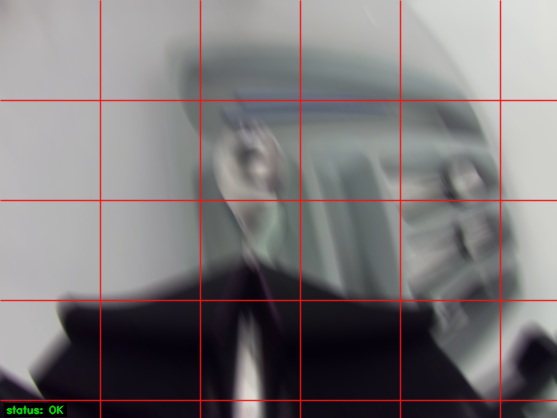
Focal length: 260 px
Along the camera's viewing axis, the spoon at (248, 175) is 9.9 cm out.
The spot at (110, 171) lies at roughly 13.8 cm from the camera.
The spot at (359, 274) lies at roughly 17.1 cm from the camera.
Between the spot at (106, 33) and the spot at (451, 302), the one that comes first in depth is the spot at (106, 33).
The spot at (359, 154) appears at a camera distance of 16.0 cm.
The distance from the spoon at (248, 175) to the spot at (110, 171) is 10.0 cm.
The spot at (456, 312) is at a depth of 21.5 cm.
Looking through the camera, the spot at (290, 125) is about 19.6 cm away.
